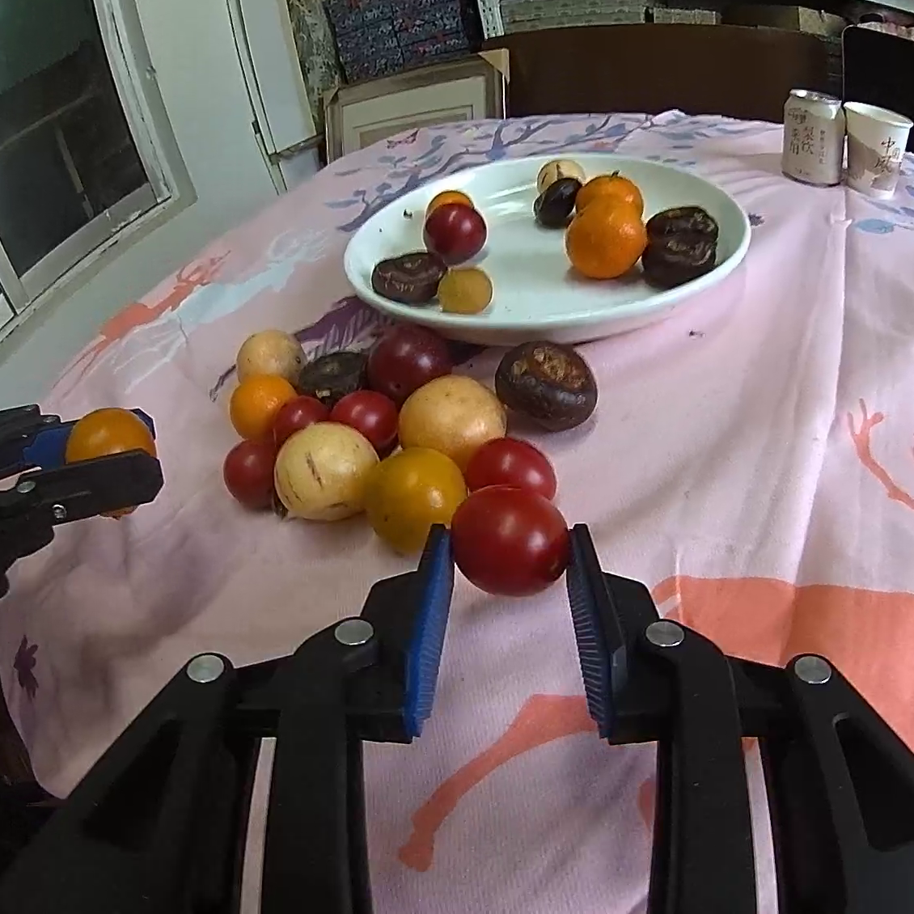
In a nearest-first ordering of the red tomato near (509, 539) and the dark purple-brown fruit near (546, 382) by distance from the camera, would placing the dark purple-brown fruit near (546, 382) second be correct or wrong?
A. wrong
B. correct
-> B
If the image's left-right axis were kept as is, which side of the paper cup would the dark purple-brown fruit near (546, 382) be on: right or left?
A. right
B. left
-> B
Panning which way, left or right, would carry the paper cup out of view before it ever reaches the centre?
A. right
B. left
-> B
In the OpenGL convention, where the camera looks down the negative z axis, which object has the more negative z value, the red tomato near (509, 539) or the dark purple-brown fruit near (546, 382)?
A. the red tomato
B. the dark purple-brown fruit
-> B
